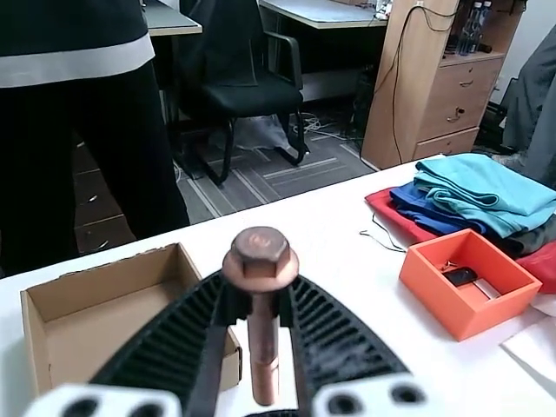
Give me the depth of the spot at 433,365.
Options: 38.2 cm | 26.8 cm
38.2 cm
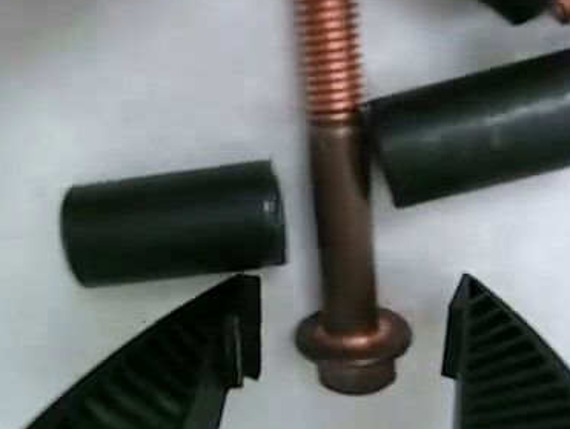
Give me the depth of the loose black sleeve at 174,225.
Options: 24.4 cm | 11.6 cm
11.6 cm
